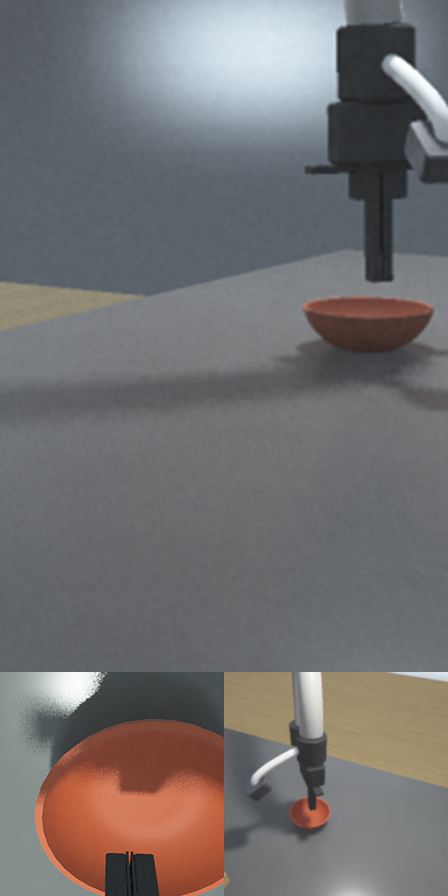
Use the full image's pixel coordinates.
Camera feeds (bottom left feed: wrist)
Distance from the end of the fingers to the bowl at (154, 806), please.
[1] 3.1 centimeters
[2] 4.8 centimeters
2

